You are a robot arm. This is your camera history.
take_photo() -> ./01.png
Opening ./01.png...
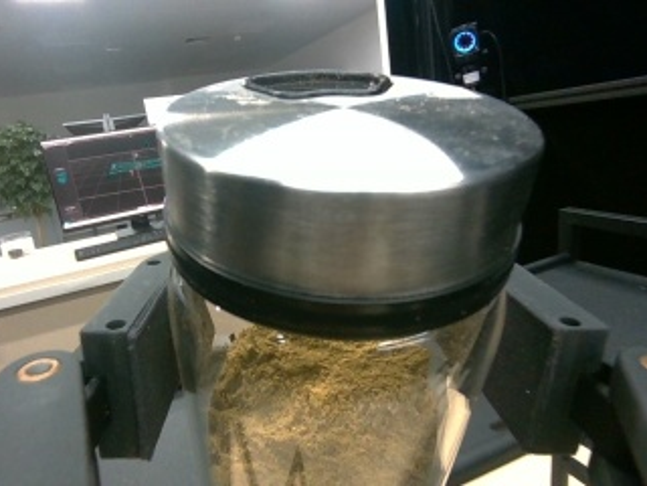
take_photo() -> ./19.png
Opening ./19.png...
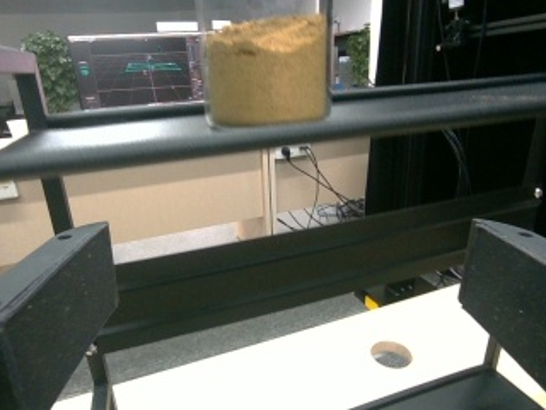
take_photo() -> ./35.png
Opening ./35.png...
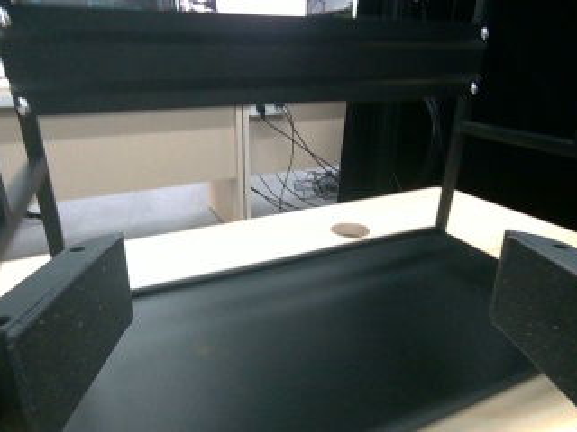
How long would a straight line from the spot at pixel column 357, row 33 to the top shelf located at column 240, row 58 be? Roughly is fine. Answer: 9 cm
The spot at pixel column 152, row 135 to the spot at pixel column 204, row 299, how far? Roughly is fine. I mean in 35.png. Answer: 127 cm
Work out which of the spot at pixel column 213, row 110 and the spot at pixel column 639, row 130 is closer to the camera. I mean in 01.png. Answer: the spot at pixel column 213, row 110
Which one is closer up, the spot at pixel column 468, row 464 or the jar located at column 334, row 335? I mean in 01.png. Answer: the jar located at column 334, row 335
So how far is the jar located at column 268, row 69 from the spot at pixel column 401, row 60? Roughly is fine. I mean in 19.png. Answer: 131 cm
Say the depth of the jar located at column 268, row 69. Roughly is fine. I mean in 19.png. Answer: 14 cm
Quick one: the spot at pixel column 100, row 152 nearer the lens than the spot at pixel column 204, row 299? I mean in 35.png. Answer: no
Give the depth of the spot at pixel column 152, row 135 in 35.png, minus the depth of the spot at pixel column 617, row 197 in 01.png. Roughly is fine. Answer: 32 cm
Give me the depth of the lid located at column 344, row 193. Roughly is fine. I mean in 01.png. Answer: 5 cm
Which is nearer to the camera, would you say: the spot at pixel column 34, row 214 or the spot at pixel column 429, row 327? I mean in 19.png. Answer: the spot at pixel column 429, row 327
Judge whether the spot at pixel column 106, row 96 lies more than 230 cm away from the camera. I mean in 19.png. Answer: no
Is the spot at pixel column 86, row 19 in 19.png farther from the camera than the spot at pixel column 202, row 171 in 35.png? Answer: yes
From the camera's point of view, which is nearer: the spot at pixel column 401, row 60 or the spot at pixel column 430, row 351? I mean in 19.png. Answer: the spot at pixel column 430, row 351
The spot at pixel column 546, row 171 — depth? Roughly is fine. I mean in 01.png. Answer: 124 cm
